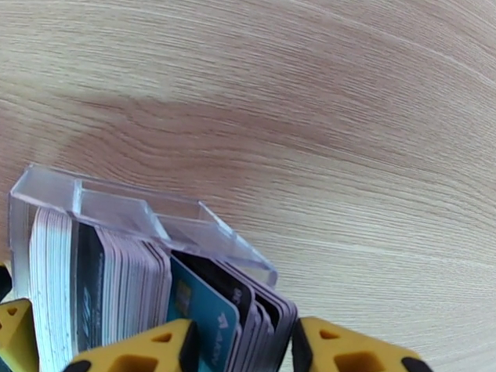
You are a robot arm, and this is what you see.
Measured against the claw, the teal end cards at (x=211, y=323) lies left.
